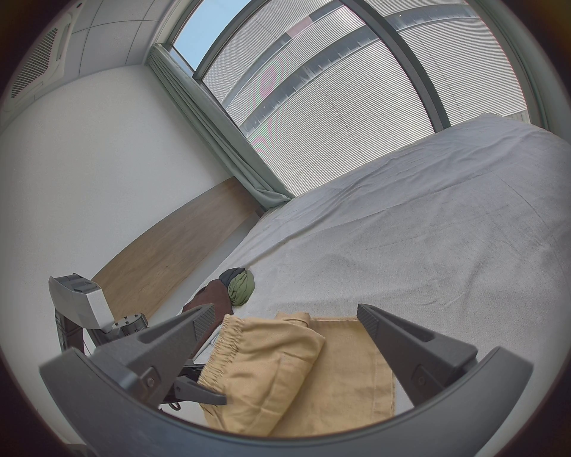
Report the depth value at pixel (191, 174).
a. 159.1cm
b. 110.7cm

b.

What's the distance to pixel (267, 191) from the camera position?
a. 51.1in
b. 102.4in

a.

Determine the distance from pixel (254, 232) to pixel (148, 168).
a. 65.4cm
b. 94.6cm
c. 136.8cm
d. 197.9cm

b.

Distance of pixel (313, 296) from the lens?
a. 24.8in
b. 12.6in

b.

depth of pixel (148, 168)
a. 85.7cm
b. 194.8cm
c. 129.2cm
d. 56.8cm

a.

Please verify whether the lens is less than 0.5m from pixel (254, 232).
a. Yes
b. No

b.

